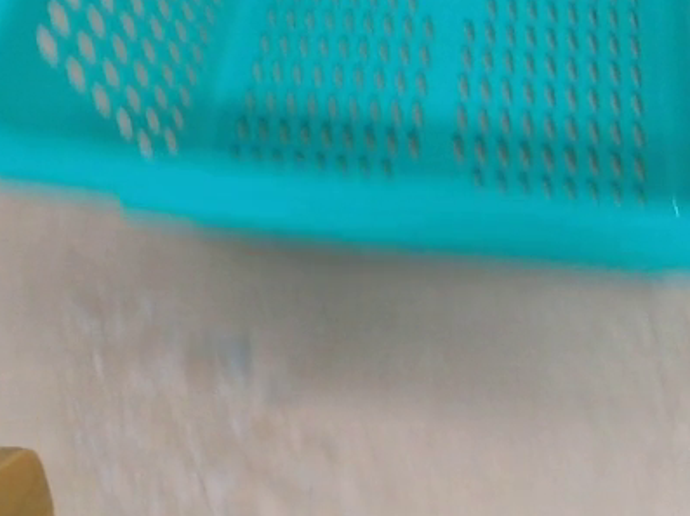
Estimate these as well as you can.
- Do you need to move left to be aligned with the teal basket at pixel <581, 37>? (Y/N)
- N.
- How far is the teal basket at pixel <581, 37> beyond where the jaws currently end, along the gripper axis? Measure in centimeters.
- 23.1 cm.
